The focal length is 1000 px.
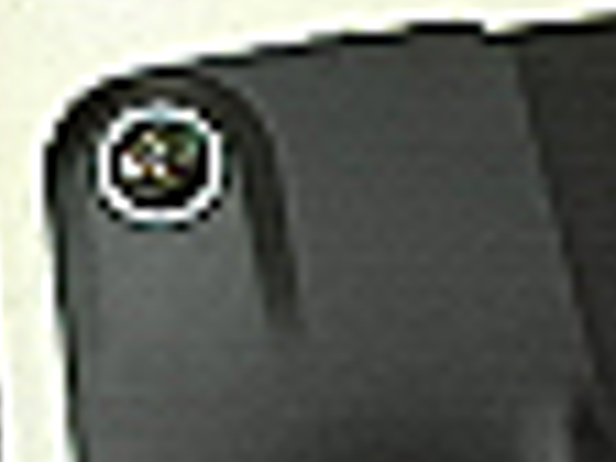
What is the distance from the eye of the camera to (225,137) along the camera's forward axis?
43.8cm

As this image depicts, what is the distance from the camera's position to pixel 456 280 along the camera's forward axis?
443mm

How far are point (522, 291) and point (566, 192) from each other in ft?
0.287

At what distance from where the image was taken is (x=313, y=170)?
45.2cm

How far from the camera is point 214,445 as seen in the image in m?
0.427

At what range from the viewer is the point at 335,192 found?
453mm

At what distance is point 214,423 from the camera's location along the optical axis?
42.9cm

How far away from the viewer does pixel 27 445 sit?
699 mm

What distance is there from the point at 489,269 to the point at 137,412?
6.41 inches

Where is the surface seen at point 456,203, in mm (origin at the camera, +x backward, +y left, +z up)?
(-452, -68, 13)

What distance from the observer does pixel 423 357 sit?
43.4 cm

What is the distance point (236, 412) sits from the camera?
430mm

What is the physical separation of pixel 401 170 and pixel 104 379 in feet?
0.514

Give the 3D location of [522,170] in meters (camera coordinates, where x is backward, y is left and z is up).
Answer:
(-0.455, -0.100, 0.028)

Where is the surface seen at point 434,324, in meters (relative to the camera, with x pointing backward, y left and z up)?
(-0.438, -0.056, -0.041)
